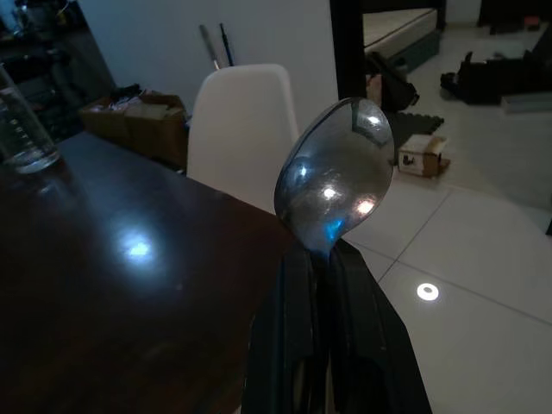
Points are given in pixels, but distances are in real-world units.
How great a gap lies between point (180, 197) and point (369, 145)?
39.6cm

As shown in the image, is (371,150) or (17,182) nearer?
(371,150)

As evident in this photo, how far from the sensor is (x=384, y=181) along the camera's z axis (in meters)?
0.114

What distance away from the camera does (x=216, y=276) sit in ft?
1.077

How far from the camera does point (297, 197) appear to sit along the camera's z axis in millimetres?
108

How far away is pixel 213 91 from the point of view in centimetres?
80.8

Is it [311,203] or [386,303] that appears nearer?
[386,303]

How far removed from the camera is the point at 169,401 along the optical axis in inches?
9.25

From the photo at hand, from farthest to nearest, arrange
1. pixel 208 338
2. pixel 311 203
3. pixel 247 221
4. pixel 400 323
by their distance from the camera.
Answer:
pixel 247 221, pixel 208 338, pixel 311 203, pixel 400 323

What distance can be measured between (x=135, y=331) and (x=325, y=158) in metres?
0.251

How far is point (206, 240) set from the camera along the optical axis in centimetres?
37.9

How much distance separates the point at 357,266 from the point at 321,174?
0.110 feet

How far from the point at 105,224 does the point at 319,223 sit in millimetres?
411

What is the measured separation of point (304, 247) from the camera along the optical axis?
0.104 metres

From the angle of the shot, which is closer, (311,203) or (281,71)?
(311,203)

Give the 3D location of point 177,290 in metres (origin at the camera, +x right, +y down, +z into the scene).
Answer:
(-0.091, 0.080, 0.322)

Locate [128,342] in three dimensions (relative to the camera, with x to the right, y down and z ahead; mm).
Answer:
(-118, 112, 280)

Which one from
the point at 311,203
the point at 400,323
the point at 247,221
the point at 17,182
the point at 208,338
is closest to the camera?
the point at 400,323

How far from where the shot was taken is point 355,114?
0.118 m

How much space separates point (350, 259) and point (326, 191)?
0.024m

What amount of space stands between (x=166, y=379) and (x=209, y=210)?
220mm

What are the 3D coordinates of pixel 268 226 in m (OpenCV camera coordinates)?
(-0.008, 0.025, 0.384)

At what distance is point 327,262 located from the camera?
9.8cm
